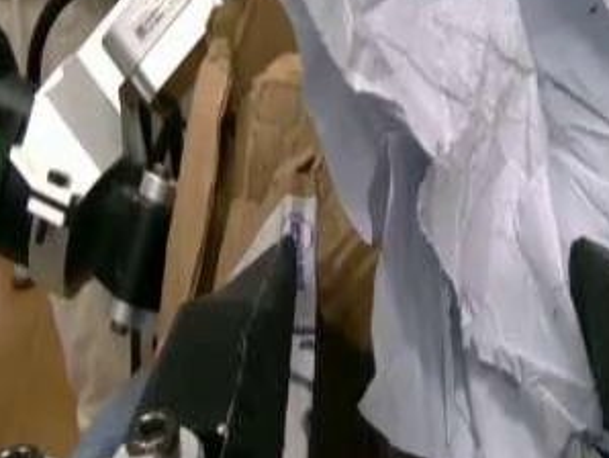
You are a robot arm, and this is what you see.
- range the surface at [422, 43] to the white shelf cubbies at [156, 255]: not in this picture
